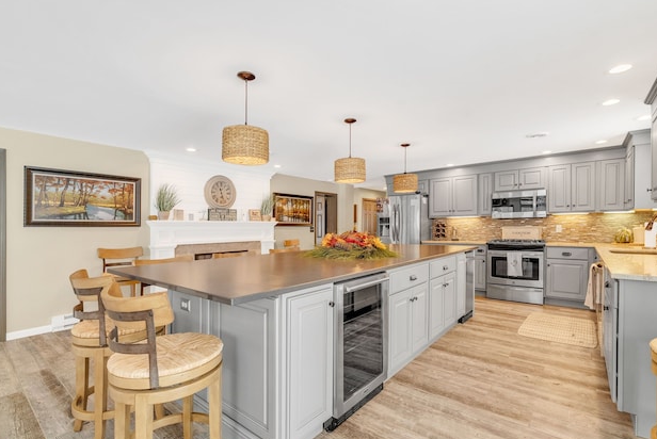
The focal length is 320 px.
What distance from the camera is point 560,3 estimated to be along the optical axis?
1695 millimetres

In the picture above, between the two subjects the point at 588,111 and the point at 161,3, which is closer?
the point at 161,3

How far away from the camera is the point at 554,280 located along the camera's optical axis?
4.98 metres

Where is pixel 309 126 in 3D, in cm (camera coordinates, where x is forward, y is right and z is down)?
(373, -21, -108)

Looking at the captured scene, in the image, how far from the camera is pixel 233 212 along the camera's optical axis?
233 inches

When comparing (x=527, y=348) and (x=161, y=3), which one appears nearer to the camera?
(x=161, y=3)

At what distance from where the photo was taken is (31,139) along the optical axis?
383 cm

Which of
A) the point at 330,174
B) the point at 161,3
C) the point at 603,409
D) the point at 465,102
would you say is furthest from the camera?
the point at 330,174

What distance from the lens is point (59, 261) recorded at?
158 inches

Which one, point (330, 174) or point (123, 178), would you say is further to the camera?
point (330, 174)

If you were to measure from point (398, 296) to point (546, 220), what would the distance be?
14.8 feet

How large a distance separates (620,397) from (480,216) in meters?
4.54

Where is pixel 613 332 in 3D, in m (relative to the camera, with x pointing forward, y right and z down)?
(2.06, 1.84, 0.73)

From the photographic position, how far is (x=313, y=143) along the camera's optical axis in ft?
14.6

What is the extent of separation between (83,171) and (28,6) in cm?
303

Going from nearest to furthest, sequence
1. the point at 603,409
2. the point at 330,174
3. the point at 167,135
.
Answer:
the point at 603,409 → the point at 167,135 → the point at 330,174

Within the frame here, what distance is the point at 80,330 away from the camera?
180 cm

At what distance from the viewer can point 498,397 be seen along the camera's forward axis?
7.51 ft

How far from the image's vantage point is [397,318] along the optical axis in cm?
258

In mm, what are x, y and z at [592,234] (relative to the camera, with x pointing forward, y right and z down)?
(5248, 4329, 254)

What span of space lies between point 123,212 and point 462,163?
564 cm

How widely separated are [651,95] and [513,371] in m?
2.71

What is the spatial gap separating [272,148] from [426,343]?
10.8ft
